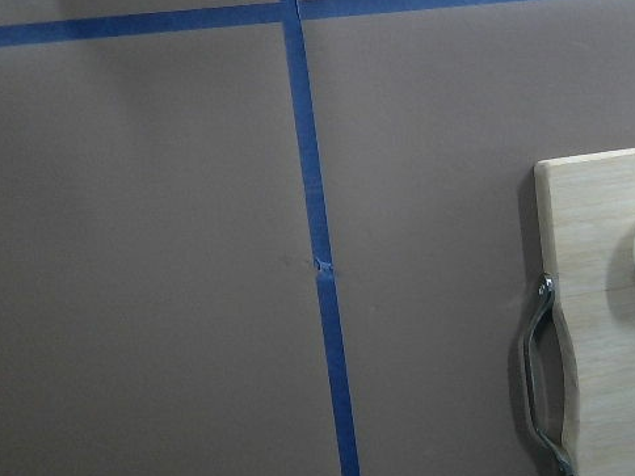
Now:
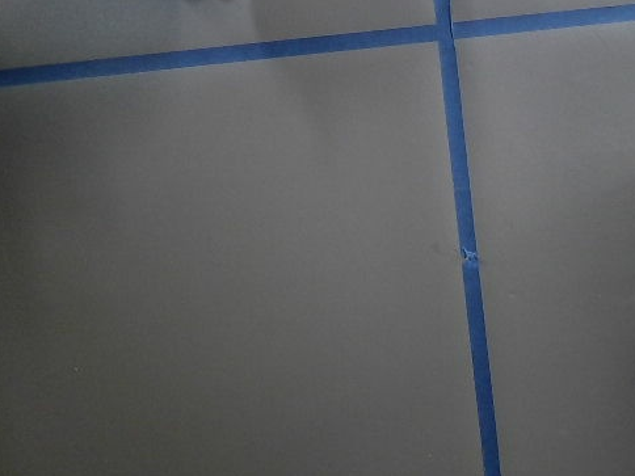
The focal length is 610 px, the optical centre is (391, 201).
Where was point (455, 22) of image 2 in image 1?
[302, 1]
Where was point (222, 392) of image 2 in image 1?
[35, 436]
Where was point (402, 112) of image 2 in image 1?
[241, 104]
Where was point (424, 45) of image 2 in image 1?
[266, 26]
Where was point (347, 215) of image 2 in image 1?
[179, 226]
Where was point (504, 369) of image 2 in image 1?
[365, 389]
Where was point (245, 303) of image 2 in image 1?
[59, 332]
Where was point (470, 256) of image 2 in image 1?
[324, 267]
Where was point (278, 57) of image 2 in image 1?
[88, 38]
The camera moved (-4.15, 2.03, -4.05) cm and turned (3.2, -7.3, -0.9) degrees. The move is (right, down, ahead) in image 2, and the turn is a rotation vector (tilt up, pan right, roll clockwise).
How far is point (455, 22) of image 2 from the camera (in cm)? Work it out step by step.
Match in image 1: (302, 1)
Lens distortion: small
With the camera's turn undone = (302, 1) rotated by (-3.2, 7.3, 0.9) degrees = (384, 39)
Parallax in x = 384 - 455 = -71 px
Pixels from centre = 384 - 391 = -7 px
Depth = (focal length * move right - pixels from centre * move ahead) / parallax = (610 * (-4.15) - (-7) * (-4.05)) / (-71) = (-2531.5 - 28.35) / (-71) = -2559.85 / (-71) = 36.1 cm
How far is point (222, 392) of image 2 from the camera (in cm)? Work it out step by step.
Match in image 1: (35, 436)
Lens distortion: small
With the camera's turn undone = (35, 436) rotated by (-3.2, 7.3, 0.9) degrees = (122, 455)
Parallax in x = 122 - 222 = -100 px
Pixels from centre = 122 - 391 = -269 px
Depth = (focal length * move right - pixels from centre * move ahead) / parallax = (610 * (-4.15) - (-269) * (-4.05)) / (-100) = (-2531.5 - 1089.45) / (-100) = -3620.95 / (-100) = 36.2 cm
